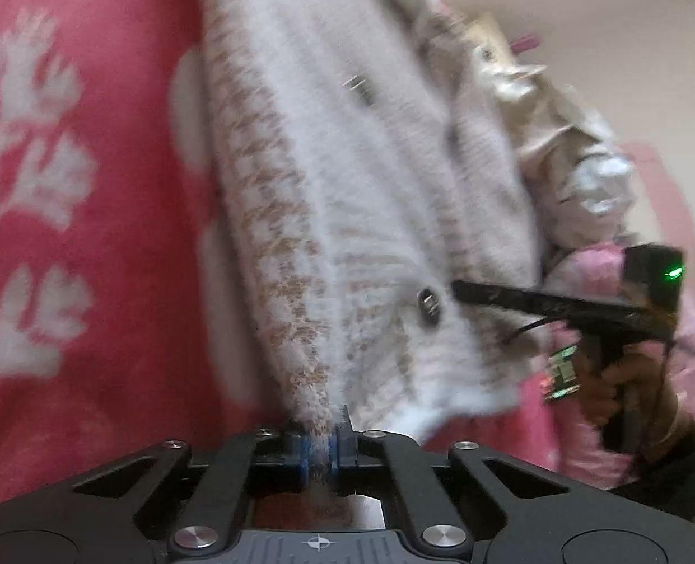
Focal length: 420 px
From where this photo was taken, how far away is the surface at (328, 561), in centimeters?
5.7 cm.
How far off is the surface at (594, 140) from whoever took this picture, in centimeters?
70.4 cm.
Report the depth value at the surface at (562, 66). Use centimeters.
181.0 cm.
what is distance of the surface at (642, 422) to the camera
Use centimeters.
28.2 cm.
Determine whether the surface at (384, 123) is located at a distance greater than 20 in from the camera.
No.
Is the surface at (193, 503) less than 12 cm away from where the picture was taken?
Yes.
